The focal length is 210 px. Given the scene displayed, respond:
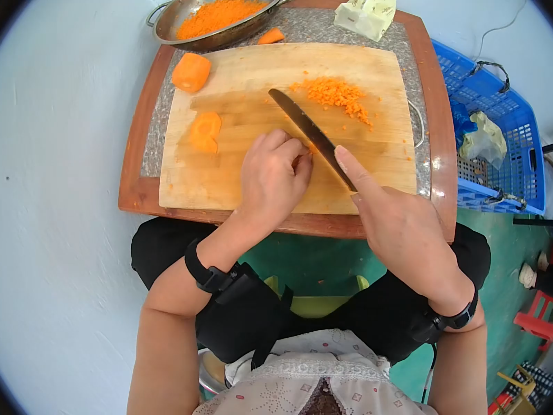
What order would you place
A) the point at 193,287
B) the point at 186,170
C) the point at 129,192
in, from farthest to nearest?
the point at 129,192 → the point at 186,170 → the point at 193,287

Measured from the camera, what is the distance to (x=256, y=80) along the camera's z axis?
27.6 centimetres

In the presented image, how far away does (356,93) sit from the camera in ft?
0.830

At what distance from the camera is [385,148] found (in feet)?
0.824

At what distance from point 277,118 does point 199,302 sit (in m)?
0.265

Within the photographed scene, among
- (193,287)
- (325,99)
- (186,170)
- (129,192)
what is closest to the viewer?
(193,287)

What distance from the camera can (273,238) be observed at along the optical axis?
27.97 inches

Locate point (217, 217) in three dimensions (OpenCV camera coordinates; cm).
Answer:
(-8.6, 1.5, 30.2)

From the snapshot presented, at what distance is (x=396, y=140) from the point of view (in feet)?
0.818

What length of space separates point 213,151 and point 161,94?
0.622ft

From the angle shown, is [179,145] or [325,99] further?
[179,145]

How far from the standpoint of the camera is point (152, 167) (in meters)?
0.314

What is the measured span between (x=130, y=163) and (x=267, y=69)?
0.288 m

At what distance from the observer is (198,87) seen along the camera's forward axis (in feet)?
0.884

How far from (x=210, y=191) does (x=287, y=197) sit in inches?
4.68

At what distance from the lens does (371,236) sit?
0.567ft

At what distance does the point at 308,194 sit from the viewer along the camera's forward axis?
0.871ft

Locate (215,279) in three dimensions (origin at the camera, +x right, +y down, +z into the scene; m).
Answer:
(-0.074, 0.086, 0.238)

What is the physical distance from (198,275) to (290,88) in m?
0.275

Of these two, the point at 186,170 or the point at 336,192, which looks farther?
the point at 186,170

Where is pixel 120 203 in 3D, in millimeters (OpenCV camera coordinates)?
(-296, -9, 323)

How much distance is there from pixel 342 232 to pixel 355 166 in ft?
0.416

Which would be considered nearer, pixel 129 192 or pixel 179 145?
pixel 179 145
